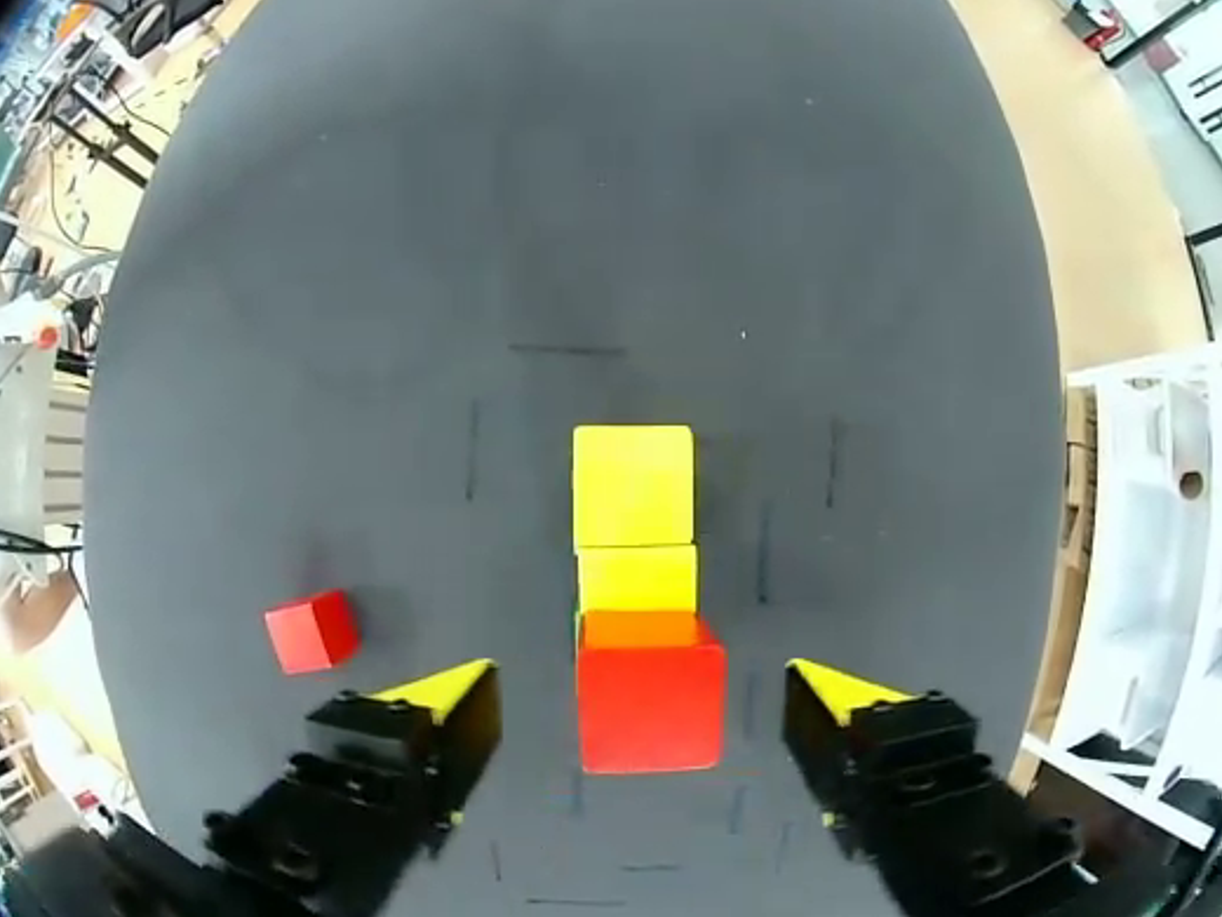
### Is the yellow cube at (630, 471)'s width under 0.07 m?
Yes.

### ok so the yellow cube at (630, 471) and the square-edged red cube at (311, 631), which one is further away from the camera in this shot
That's the square-edged red cube.

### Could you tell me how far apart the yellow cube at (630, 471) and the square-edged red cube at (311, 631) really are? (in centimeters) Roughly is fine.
About 16 cm.

